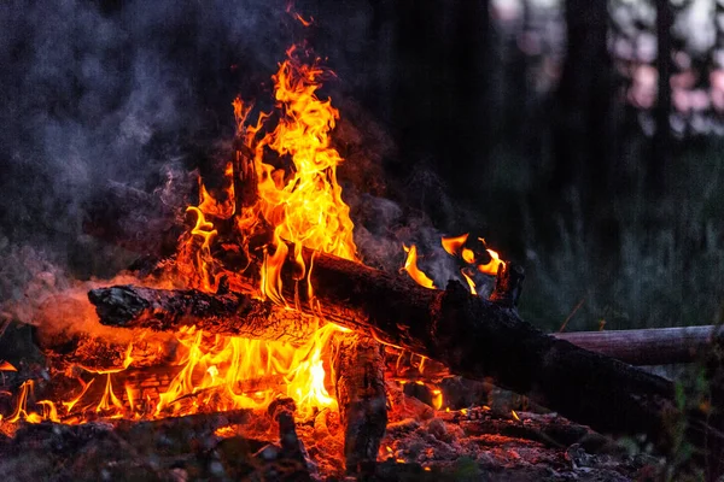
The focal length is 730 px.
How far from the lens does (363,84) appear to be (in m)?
7.89

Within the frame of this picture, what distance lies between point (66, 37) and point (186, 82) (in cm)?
117

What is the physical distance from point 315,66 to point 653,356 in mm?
4397

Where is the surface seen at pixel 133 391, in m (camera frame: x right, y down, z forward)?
(-1.54, 1.01, 4.91)

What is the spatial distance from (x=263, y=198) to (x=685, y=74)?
5.32 metres

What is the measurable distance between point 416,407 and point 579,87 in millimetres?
4621

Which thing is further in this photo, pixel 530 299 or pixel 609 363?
pixel 530 299

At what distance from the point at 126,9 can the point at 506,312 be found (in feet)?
17.3

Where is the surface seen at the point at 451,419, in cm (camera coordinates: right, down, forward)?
(60, 120, 487)

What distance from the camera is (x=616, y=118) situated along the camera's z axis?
311 inches

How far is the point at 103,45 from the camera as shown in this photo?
7.05m

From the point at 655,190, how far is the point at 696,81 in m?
1.26

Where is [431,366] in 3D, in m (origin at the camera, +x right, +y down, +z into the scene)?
(0.46, 0.84, 4.88)

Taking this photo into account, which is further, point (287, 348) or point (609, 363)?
point (287, 348)

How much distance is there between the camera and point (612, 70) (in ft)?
25.8

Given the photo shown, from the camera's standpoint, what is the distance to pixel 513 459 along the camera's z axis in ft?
13.4

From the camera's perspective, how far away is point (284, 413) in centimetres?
347

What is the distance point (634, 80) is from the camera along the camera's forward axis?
7.88m

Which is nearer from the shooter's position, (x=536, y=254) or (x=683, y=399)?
(x=683, y=399)

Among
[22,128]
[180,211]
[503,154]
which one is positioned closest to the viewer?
[180,211]

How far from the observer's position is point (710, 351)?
3227mm

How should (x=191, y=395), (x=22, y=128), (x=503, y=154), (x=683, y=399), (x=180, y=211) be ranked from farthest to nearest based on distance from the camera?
(x=503, y=154)
(x=22, y=128)
(x=180, y=211)
(x=191, y=395)
(x=683, y=399)

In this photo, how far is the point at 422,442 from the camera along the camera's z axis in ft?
13.8
